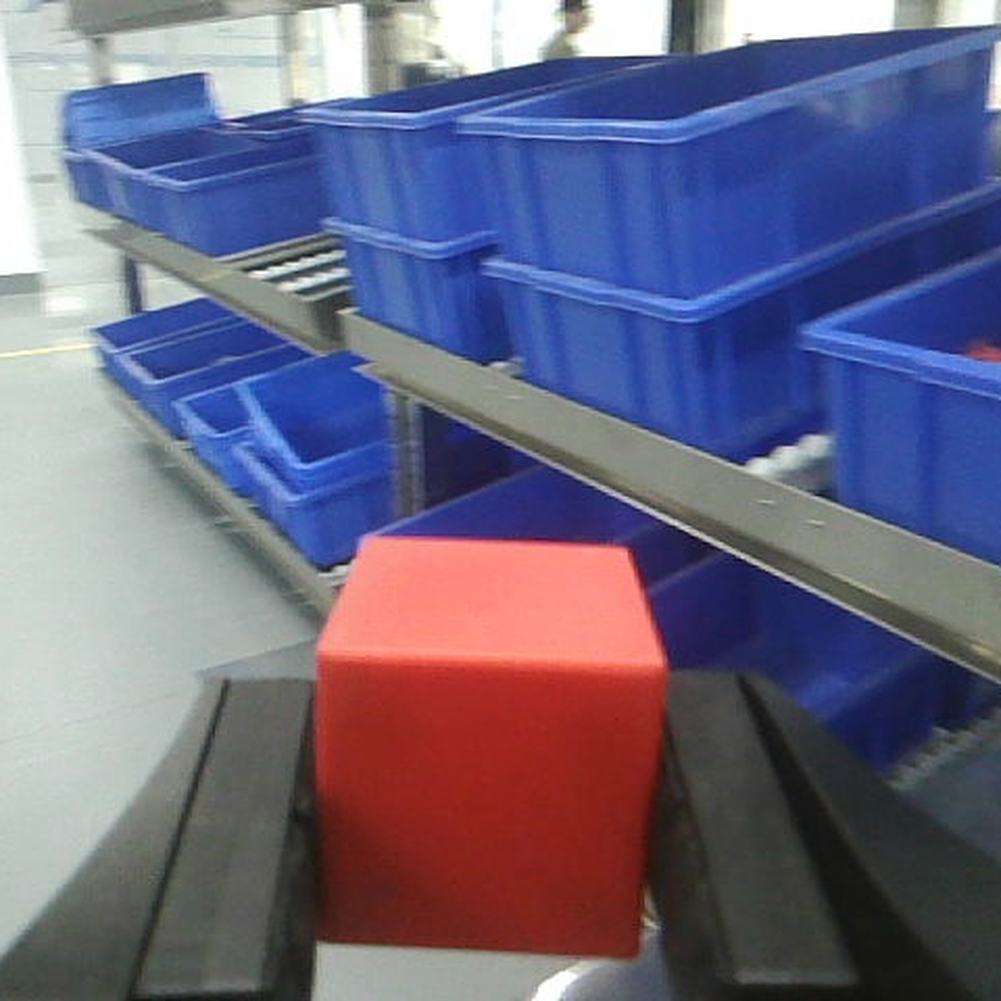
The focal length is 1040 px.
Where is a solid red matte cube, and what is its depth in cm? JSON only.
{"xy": [493, 672], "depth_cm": 9.9}
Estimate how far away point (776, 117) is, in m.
0.929
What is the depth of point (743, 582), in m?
1.657
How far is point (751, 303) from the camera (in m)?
1.011
